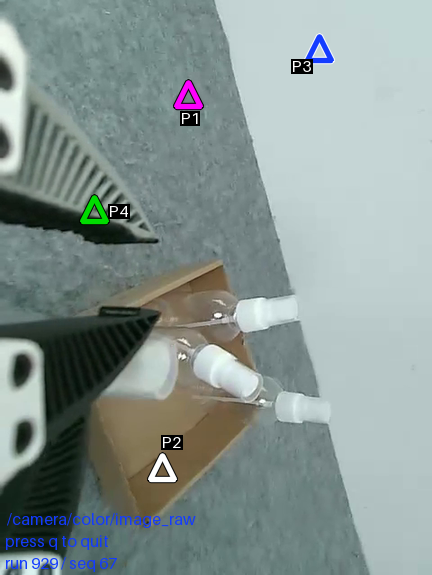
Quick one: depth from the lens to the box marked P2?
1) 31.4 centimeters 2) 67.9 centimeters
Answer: 1) 31.4 centimeters
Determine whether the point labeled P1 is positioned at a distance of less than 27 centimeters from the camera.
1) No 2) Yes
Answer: 1) No
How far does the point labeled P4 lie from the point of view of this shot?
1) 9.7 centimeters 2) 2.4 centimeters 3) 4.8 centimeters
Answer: 1) 9.7 centimeters
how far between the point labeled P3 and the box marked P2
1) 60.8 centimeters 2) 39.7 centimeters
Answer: 2) 39.7 centimeters
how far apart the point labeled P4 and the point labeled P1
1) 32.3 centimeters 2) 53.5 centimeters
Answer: 1) 32.3 centimeters
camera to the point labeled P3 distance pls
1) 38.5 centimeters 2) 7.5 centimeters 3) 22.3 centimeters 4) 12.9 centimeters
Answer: 1) 38.5 centimeters
